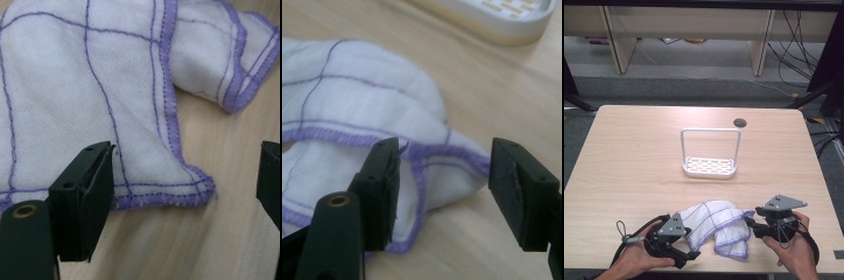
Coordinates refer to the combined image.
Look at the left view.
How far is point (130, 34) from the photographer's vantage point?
0.422ft

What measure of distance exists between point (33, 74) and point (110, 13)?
0.158ft

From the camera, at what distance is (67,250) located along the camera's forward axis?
7.0cm

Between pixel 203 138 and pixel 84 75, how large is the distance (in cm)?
7.3

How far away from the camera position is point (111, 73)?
0.416ft

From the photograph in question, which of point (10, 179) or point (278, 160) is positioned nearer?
point (278, 160)

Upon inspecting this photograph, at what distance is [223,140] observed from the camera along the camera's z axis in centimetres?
14.3

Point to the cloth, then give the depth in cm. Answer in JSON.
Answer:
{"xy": [94, 99], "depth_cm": 12.1}

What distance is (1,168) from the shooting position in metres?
0.117

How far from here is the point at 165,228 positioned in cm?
12.0

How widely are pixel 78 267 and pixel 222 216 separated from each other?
7.0 centimetres

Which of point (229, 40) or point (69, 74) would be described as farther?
point (229, 40)

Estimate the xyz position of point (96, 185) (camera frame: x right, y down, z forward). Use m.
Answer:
(-0.013, 0.014, 0.079)

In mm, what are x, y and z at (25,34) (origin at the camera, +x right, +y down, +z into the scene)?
(-53, -49, 124)

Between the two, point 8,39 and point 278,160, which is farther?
point 8,39

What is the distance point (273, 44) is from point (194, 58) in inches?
2.92

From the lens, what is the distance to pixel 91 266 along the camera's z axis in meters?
0.113

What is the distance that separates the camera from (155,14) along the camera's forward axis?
131 millimetres
